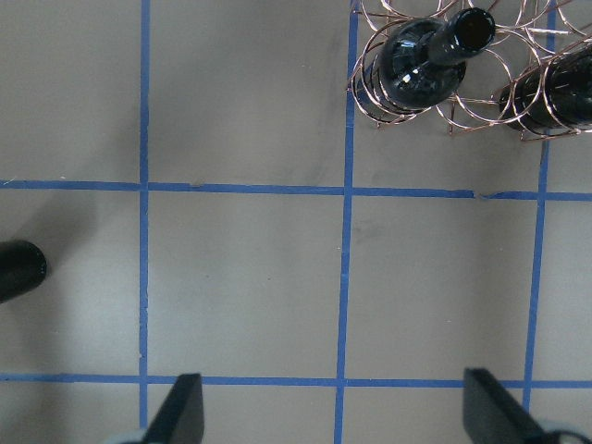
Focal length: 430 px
(1) I'm checking: the spot at (450, 16) further than 0.2 meters from the camera?
Solution: Yes
(2) How long would a straight line from the spot at (450, 16) to the spot at (192, 365) be? Reply in plain English.
Solution: About 0.525 meters.
(3) Estimate the distance from the camera to the spot at (192, 365). Reply in plain English.
Solution: Approximately 0.530 meters.
(4) How far is the spot at (250, 381) from me, looking through this camera? Reply in plain English.
Solution: It's about 0.533 meters away.
(5) How far from the camera would you say the spot at (281, 179) is? Reply in plain English.
Solution: Maybe 0.513 meters.
(6) Guess how far the spot at (551, 351) is from the lens. Reply in plain English.
Solution: Roughly 0.538 meters from the viewpoint.
(7) From this vantage point, how far off is the spot at (139, 346)? Reply in plain English.
Solution: The depth is 0.526 meters.
